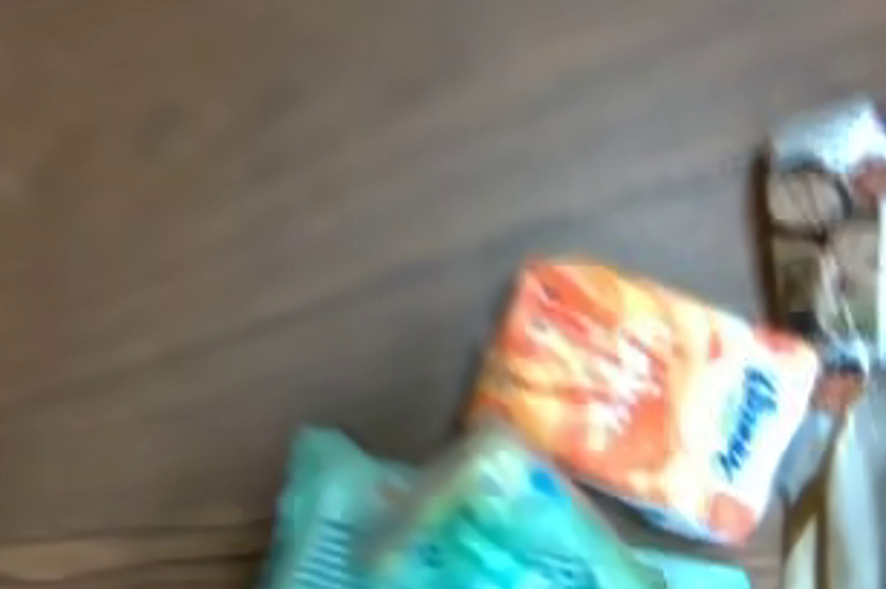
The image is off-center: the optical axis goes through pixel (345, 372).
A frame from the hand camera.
1. Give the orange pack's coordinates in the camera frame, in meters, with axes x right, y down, z forward.
[0.075, 0.007, 0.234]
